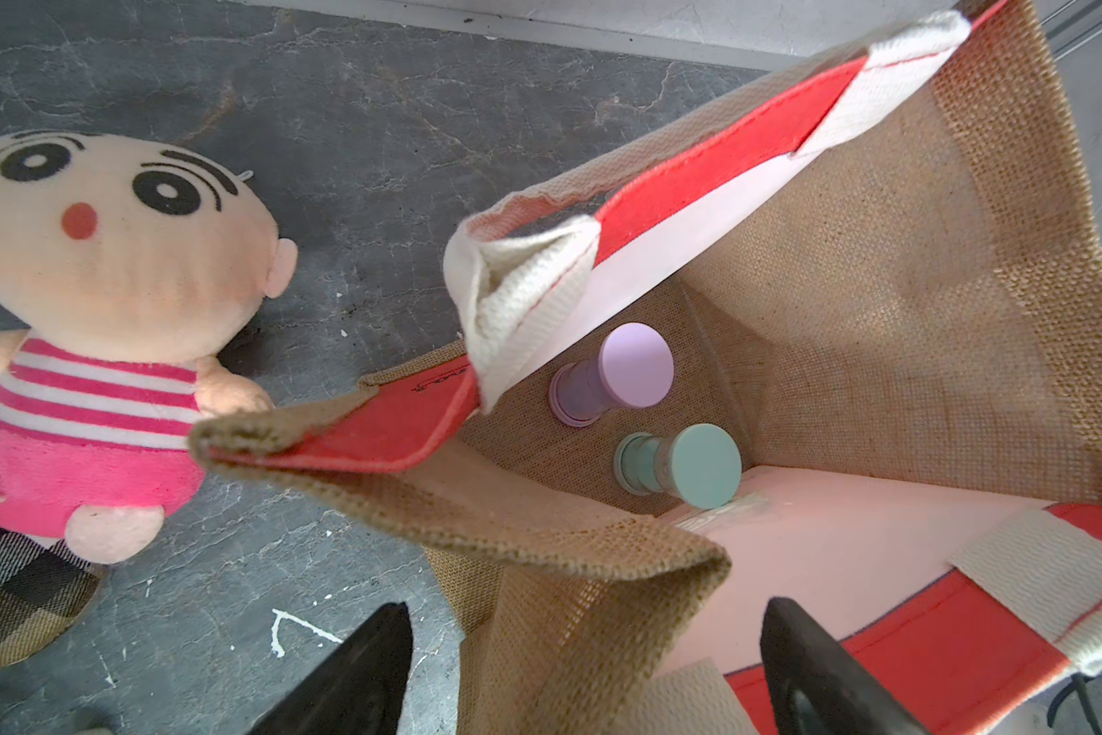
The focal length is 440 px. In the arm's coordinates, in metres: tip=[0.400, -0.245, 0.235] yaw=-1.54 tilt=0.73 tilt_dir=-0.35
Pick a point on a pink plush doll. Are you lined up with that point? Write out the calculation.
Pink plush doll: pixel (110, 233)
Spot straight below the gripper: (483, 527)
Offset right in the picture: about -0.167 m
Offset up in the picture: about 0.126 m
Picture right, in the arm's axes = (cos(yaw), sin(yaw)) = (cos(-1.54), sin(-1.54)) = (0.031, -1.000)
Picture up, in the arm's axes = (-sin(yaw), cos(yaw)) = (1.000, 0.031)
Move = offset right * picture right + offset up * picture up = -0.167 * (0.031, -1.000) + 0.126 * (1.000, 0.031) = (0.121, 0.171) m
Goal = tip + move = (0.400, -0.245) + (0.121, 0.171) = (0.521, -0.074) m
Length of the move = sqrt(0.121^2 + 0.171^2) = 0.209 m
Lined up (within 0.02 m)? 0.209 >= 0.02, so no
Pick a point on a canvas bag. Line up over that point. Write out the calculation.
Canvas bag: pixel (899, 321)
Spot straight below the gripper: (483, 527)
Offset right in the picture: about 0.169 m
Offset up in the picture: about 0.097 m
Picture right, in the arm's axes = (cos(yaw), sin(yaw)) = (cos(-1.54), sin(-1.54)) = (0.031, -1.000)
Picture up, in the arm's axes = (-sin(yaw), cos(yaw)) = (1.000, 0.031)
Move = offset right * picture right + offset up * picture up = 0.169 * (0.031, -1.000) + 0.097 * (1.000, 0.031) = (0.102, -0.166) m
Goal = tip + move = (0.400, -0.245) + (0.102, -0.166) = (0.502, -0.411) m
Length of the move = sqrt(0.102^2 + (-0.166)^2) = 0.195 m
Already lined up (within 0.02 m)? 0.195 >= 0.02, so no
